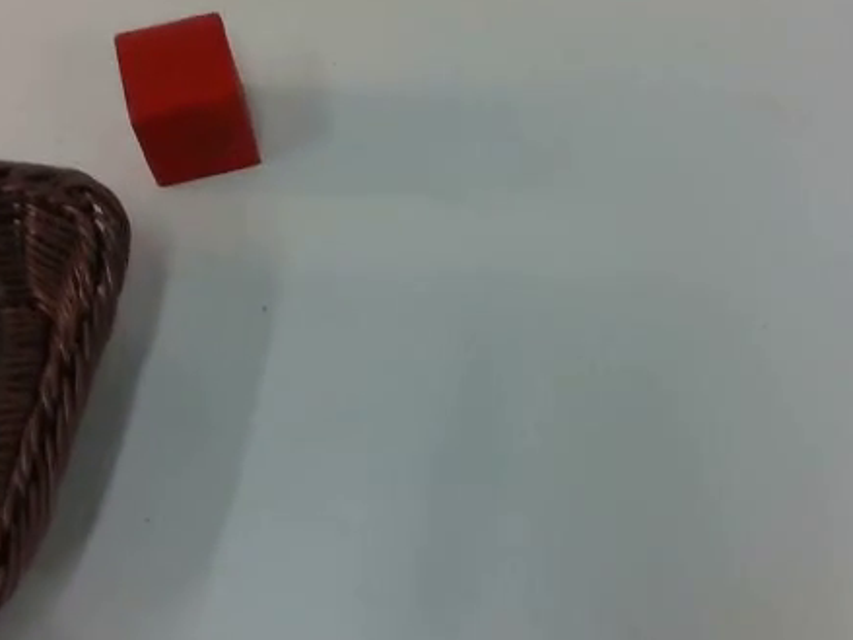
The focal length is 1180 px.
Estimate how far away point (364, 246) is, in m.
0.531
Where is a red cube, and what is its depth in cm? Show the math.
Location: (187, 98)
Edge pixels: (167, 24), (205, 178)
Apparent span = √((205 − 167)² + (178 − 24)²) = 159 px
Actual span ≈ 6.8 cm
Depth = focal length × actual span / apparent span = 1180 × 6.8 / 159 = 50.5 cm
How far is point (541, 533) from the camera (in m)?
0.465
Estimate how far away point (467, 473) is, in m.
0.478
